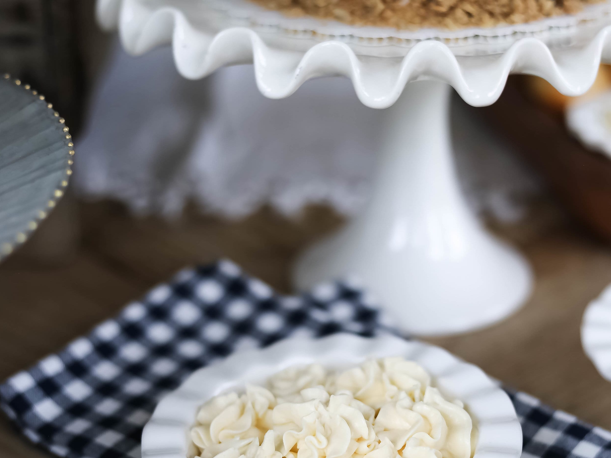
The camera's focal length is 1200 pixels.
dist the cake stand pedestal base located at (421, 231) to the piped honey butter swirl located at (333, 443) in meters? 0.185
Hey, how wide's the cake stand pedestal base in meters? 0.112
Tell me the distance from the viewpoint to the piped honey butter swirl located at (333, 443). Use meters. 0.413
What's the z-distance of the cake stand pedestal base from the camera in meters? 0.575
